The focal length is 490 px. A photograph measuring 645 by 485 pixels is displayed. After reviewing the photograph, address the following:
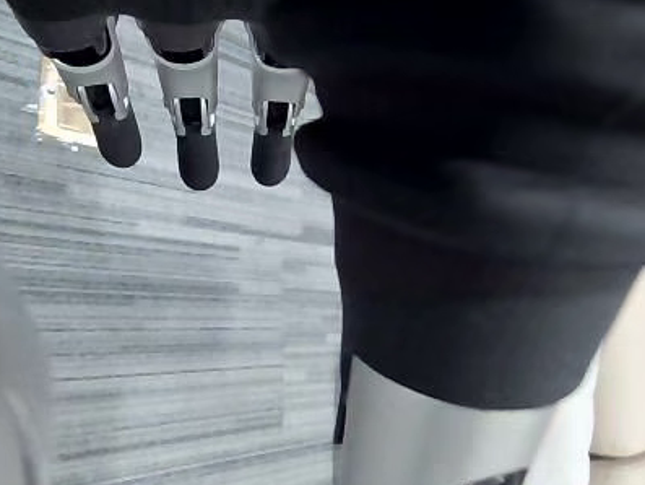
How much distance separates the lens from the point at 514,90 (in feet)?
0.179

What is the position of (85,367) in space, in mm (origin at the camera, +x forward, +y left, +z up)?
(561, 279, -146)

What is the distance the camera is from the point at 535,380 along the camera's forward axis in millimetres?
72

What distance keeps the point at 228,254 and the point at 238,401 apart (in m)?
0.213

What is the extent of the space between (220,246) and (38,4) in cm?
62.6

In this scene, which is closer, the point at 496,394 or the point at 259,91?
the point at 496,394

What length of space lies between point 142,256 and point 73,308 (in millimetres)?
104

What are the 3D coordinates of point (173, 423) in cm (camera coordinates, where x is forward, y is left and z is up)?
(63.4, 19.7, -23.8)

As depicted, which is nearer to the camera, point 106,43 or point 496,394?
point 496,394

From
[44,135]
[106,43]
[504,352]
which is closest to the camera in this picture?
[504,352]

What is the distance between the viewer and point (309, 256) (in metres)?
0.816

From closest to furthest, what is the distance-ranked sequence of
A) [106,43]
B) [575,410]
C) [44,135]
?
[106,43]
[44,135]
[575,410]

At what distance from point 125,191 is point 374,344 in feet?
1.982

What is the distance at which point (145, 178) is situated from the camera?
2.063ft

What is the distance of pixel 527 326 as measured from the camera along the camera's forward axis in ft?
0.214

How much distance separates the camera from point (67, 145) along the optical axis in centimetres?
56.2

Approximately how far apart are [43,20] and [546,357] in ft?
0.347

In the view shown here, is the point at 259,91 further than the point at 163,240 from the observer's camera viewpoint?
No

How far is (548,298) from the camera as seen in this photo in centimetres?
6.5

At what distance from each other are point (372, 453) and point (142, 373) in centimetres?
60.3

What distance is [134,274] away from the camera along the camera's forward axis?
2.000 ft

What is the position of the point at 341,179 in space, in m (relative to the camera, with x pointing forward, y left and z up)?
(0.064, -0.002, 0.008)

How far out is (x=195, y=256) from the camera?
2.207 feet
